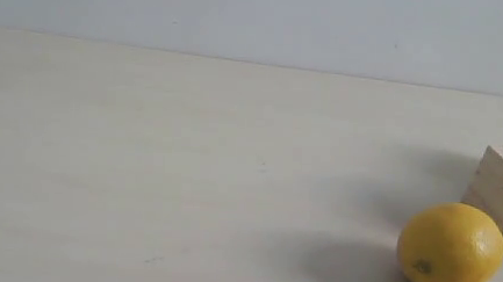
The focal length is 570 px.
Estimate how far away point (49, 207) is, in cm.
41.6
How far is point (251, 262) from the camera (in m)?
0.39
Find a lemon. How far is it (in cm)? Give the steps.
Location: (451, 245)
Edges: (403, 273), (497, 226)
Size in the image = √((497 - 403)² + (273 - 226)²) = 105 px
Real size ≈ 6.5 cm
Distance from the camera = focal length × real size / size in the image = 570 × 6.5 / 105 = 35.3 cm
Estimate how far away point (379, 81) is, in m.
0.68
